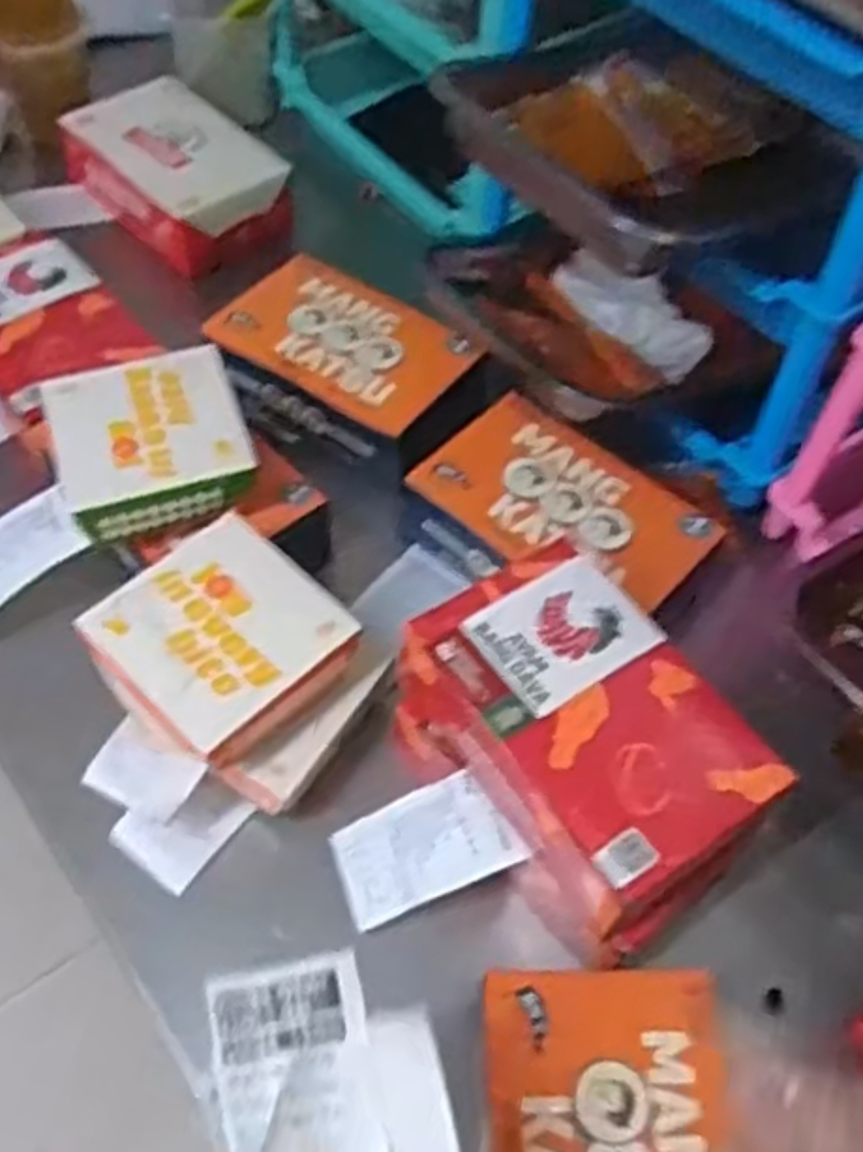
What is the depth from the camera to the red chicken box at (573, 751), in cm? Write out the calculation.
Edge pixels: (429, 609), (699, 894)
Real size across the line of sight ≈ 20.1 cm
Apparent size = √((699 − 429)² + (894 − 609)²) = 393 px
Focal length ≈ 1080 px
Depth = focal length × real size ÷ apparent size = 1080 × 20.1 ÷ 393 = 55.2 cm
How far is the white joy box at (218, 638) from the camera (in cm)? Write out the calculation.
Edge pixels: (129, 710), (309, 573)
Real size across the line of sight ≈ 12.4 cm
Apparent size = √((309 − 129)² + (710 − 573)²) = 226 px
Depth = focal length × real size ÷ apparent size = 1080 × 12.4 ÷ 226 = 59.3 cm
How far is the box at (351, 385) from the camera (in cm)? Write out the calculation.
Edge pixels: (217, 309), (460, 427)
Real size across the line of sight ≈ 19.5 cm
Apparent size = √((460 − 217)² + (427 − 309)²) = 270 px
Depth = focal length × real size ÷ apparent size = 1080 × 19.5 ÷ 270 = 78.0 cm
